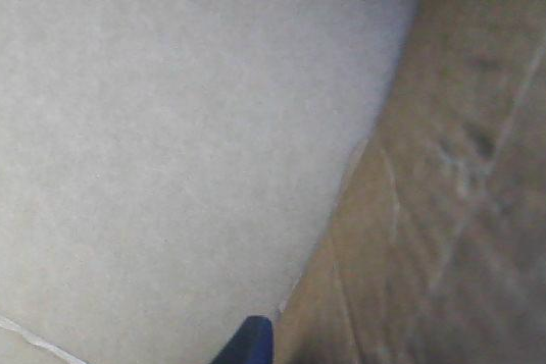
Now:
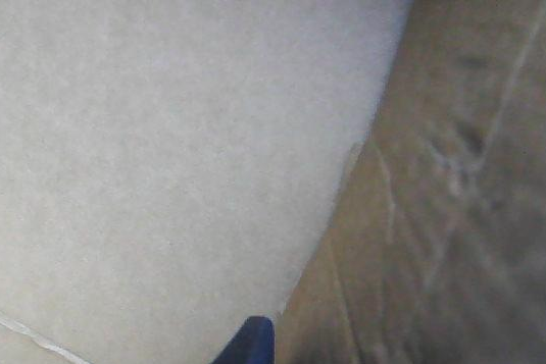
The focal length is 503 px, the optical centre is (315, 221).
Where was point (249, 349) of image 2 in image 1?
on the gripper
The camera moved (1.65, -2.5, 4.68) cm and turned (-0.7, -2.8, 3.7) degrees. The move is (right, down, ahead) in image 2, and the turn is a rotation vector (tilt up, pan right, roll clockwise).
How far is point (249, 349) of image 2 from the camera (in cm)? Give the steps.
Match in image 1: it moves with the camera, so can't triangulate
Depth ≈ 9.9 cm
